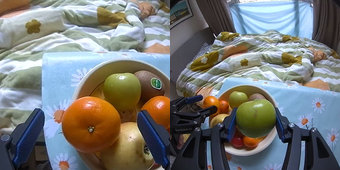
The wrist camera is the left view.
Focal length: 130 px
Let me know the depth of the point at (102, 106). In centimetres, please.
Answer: 12.0 centimetres
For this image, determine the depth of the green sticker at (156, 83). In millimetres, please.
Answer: 190 millimetres
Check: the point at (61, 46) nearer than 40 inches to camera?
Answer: Yes
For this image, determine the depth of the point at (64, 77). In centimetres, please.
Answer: 22.2 centimetres
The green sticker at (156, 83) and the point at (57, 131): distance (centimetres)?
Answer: 16.5 centimetres
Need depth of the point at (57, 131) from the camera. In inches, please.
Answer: 7.0 inches
